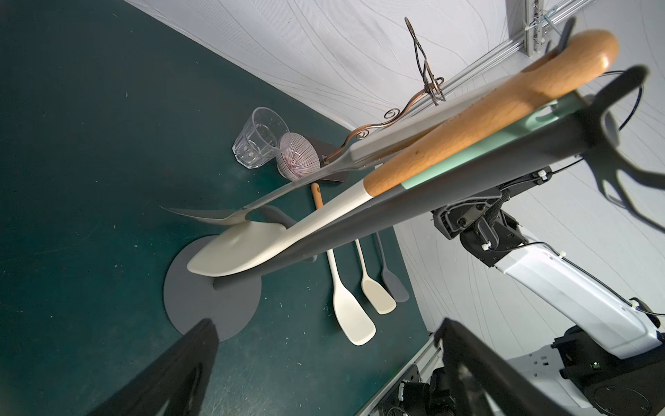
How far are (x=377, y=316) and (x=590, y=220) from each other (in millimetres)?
578

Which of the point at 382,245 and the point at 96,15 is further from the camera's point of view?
the point at 382,245

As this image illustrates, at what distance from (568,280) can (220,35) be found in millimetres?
705

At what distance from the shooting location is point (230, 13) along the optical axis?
0.463 meters

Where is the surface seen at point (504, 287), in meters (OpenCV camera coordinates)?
(0.513, 0.239, 0.681)

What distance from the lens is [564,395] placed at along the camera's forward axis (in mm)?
349

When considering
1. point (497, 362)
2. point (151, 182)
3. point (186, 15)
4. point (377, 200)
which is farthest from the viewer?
point (186, 15)

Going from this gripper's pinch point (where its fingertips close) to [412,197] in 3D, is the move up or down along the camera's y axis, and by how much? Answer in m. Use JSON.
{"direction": "up", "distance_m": 0.053}

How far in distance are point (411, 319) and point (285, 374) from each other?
47.8 cm

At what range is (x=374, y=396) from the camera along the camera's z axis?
1.609ft

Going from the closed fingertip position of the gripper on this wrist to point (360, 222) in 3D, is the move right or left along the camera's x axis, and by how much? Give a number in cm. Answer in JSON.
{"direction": "right", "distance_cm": 2.5}

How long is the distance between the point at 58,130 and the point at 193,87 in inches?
8.38

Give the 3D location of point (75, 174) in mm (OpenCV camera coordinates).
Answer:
(-294, -28, 270)

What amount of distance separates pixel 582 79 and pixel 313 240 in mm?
191

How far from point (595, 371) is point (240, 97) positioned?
74.9 cm

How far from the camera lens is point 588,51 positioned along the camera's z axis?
9.3 cm

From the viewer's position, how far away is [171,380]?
0.069 metres

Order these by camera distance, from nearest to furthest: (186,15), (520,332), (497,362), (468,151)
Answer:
(497,362) → (468,151) → (186,15) → (520,332)

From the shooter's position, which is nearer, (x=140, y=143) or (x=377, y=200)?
(x=377, y=200)

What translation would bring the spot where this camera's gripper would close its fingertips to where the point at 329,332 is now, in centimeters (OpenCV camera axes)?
(0.2, 19.5, 36.7)

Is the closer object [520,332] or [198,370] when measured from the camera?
[198,370]

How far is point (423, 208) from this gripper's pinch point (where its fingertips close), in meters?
0.105

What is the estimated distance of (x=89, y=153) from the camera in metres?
0.286

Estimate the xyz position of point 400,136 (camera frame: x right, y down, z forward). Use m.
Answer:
(0.050, -0.042, 0.163)

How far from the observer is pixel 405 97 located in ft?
2.712

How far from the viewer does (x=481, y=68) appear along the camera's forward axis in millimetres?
744

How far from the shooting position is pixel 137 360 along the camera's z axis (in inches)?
9.94
